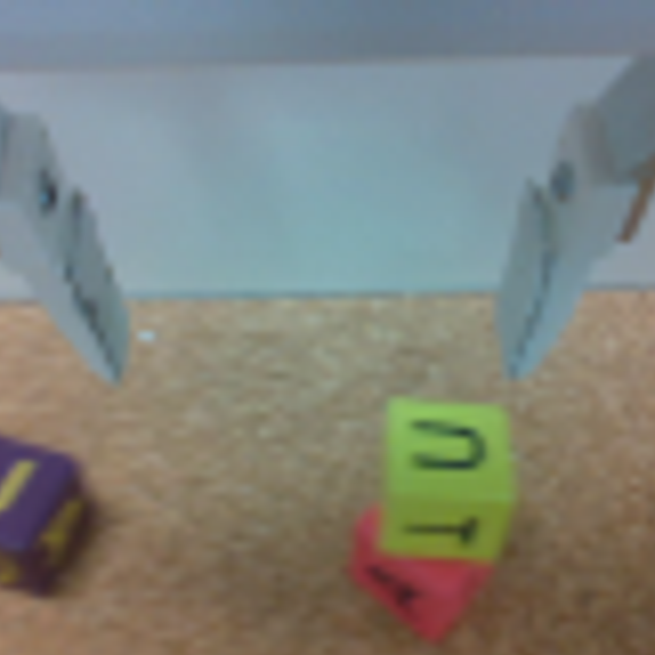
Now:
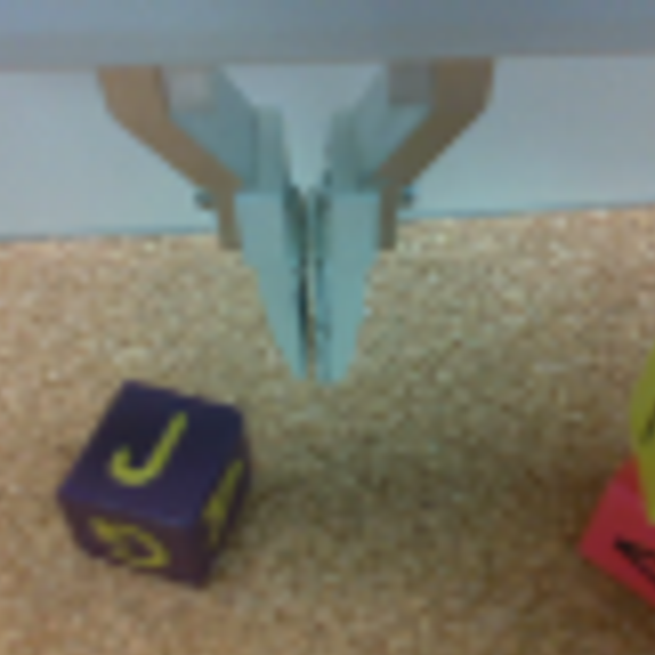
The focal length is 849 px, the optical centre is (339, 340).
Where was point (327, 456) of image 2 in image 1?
[162, 493]
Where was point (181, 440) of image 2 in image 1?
[27, 482]
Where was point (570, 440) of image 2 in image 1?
[360, 484]
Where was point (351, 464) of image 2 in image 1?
[181, 500]
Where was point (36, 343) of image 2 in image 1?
out of view
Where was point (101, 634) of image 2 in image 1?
out of view
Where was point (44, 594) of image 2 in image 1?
out of view
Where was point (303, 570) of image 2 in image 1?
[129, 585]
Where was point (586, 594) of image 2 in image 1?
[350, 607]
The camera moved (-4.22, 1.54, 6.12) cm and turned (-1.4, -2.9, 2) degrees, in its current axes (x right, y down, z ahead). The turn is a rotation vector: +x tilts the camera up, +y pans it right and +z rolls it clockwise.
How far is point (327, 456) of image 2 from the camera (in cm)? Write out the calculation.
Match in image 1: (162, 493)
Lens distortion: small
With the camera's turn undone = (162, 493) rotated by (1.4, 2.9, -2) degrees = (212, 476)
Disparity in x = 212 - 327 = -115 px
Pixels from centre = 212 - 339 = -127 px
Depth = (focal length * move right - pixels from centre * move ahead) / disparity = (849 * (-4.22) - (-127) * 6.12) / (-115) = (-3582.78 - (-777.24)) / (-115) = -2805.54 / (-115) = 24.4 cm
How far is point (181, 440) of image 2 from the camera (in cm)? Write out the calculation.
Match in image 1: (27, 482)
Lens distortion: small
With the camera's turn undone = (27, 482) rotated by (1.4, 2.9, -2) degrees = (81, 468)
Disparity in x = 81 - 181 = -100 px
Pixels from centre = 81 - 339 = -258 px
Depth = (focal length * move right - pixels from centre * move ahead) / disparity = (849 * (-4.22) - (-258) * 6.12) / (-100) = (-3582.78 - (-1578.96)) / (-100) = -2003.82 / (-100) = 20.0 cm
